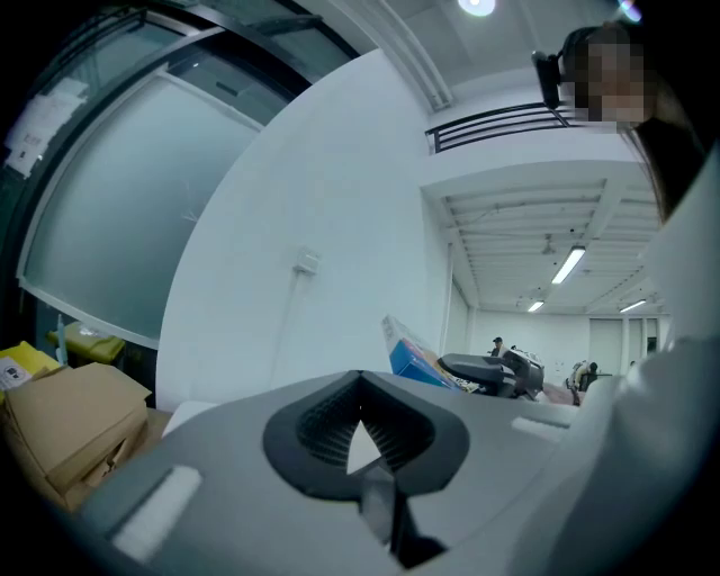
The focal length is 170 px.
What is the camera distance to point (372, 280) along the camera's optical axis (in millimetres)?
874

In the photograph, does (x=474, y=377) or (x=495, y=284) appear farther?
(x=495, y=284)

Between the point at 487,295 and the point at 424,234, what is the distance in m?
4.027

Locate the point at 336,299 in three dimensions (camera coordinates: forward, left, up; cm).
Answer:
(70.0, 10.2, -4.8)

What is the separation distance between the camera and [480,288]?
3841mm

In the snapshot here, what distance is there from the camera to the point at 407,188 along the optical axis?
47.56 inches

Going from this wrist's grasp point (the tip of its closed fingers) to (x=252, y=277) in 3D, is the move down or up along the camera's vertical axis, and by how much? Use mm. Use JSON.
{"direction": "up", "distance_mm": 86}

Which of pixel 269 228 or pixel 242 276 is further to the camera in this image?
pixel 269 228

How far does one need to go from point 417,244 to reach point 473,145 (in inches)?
46.03

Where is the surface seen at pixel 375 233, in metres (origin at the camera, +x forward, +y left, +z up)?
(0.889, -0.074, 0.297)

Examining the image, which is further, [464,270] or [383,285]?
[464,270]

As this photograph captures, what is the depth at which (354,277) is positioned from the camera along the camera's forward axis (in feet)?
2.547

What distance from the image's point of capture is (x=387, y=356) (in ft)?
3.239

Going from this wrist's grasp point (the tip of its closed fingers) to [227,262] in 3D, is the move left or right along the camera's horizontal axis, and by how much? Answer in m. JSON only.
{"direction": "left", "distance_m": 0.379}

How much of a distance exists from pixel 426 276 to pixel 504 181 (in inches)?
43.76

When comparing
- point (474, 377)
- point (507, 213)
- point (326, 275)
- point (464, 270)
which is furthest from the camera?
point (464, 270)

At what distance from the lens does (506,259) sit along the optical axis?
2.475 m

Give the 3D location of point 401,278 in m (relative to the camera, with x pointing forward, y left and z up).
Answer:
(1.098, -0.261, 0.065)

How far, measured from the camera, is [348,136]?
2.352 feet

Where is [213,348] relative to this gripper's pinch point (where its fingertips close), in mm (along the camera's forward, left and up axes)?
(252, 413, -111)

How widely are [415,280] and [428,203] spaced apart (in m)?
0.899

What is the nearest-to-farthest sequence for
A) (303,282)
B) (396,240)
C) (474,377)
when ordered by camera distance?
(474,377) → (303,282) → (396,240)

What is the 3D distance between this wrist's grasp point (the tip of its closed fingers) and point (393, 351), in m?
0.064

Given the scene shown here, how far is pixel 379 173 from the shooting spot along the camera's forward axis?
92.5 centimetres

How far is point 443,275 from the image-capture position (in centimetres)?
195.1

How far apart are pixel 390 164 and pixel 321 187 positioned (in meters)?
0.717

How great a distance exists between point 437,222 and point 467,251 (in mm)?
1328
